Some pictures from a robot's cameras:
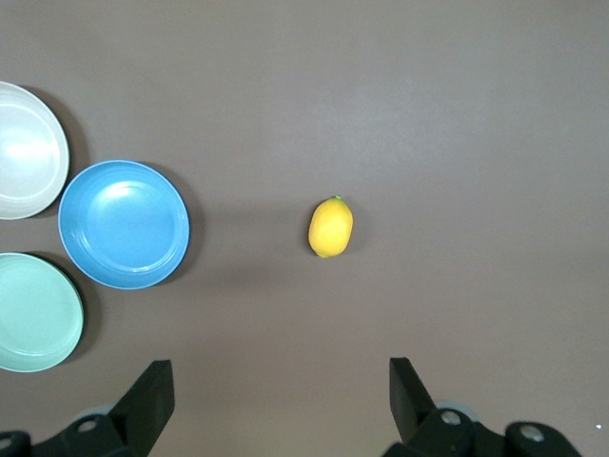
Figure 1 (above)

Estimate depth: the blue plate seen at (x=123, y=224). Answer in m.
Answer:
about 0.572 meters
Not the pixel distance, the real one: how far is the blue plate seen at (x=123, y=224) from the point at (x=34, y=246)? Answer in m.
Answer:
about 0.157 meters
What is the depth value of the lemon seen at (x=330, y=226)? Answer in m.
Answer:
about 0.499 meters
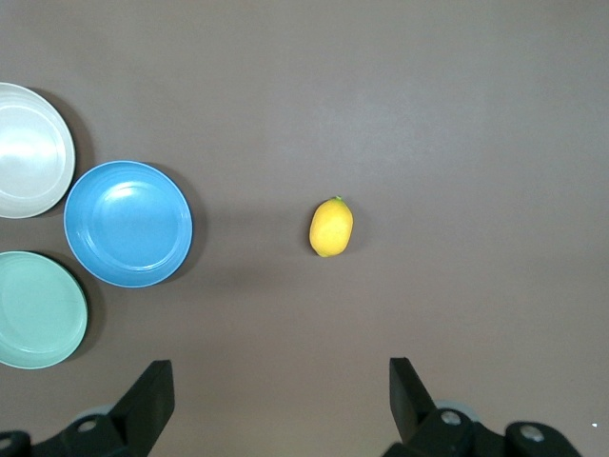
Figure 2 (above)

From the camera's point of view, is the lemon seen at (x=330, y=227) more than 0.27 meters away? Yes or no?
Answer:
yes
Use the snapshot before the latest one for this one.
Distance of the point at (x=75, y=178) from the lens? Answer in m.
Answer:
about 0.543 meters
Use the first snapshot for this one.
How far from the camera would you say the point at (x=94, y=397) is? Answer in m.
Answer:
about 0.631 meters
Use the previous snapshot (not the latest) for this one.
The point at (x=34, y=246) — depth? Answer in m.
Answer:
about 0.589 meters
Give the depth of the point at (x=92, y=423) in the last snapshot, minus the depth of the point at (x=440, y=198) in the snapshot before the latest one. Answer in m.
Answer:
-0.467 meters
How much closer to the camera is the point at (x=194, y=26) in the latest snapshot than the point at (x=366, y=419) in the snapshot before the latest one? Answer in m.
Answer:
0.088 meters
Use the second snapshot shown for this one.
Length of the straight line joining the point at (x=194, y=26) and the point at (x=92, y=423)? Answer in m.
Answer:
about 0.579 meters
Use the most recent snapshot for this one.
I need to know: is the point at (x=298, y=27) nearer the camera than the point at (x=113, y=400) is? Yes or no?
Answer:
yes
